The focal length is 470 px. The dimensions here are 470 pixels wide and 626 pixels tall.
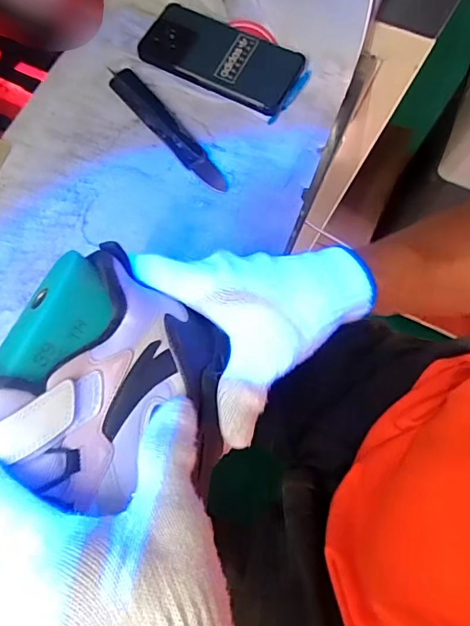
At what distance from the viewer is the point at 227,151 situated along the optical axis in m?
0.46

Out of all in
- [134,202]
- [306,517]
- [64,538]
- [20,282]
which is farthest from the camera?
[306,517]

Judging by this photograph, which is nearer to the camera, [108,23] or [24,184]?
[24,184]

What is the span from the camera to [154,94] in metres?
0.47

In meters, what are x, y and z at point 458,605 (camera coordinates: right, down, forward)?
(0.131, 0.173, 0.308)

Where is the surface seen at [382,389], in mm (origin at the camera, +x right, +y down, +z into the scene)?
(150, 77, 514)

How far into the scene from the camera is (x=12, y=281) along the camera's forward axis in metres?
0.39

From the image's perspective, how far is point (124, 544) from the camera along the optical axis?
0.687 ft

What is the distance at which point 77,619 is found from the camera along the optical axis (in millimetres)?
189

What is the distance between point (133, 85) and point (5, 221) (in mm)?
192

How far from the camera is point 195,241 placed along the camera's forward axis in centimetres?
42.5

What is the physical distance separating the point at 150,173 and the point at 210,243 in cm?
9.6

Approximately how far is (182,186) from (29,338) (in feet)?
0.81

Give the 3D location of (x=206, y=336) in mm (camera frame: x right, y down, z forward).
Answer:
(-21, 14, 310)

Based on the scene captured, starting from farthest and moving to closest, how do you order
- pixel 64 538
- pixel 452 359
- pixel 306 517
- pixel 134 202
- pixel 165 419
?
pixel 452 359 → pixel 306 517 → pixel 134 202 → pixel 165 419 → pixel 64 538

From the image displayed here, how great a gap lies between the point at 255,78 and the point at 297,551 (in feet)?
1.52

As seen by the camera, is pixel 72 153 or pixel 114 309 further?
pixel 72 153

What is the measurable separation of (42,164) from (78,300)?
0.755 feet

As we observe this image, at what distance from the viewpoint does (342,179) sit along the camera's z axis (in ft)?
2.42

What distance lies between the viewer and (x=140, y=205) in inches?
16.95

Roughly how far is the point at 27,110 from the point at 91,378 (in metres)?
0.33

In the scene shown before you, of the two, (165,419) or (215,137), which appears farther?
(215,137)

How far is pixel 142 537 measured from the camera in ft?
0.70
